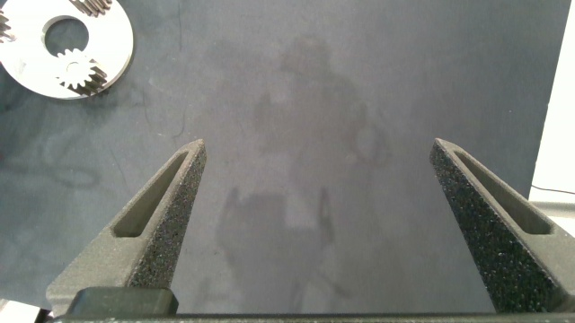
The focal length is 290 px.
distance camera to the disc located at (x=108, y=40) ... 33 cm
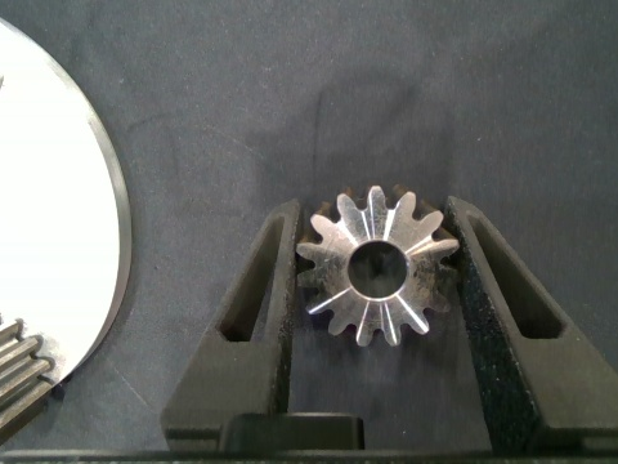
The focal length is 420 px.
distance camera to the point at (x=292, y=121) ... 12 cm
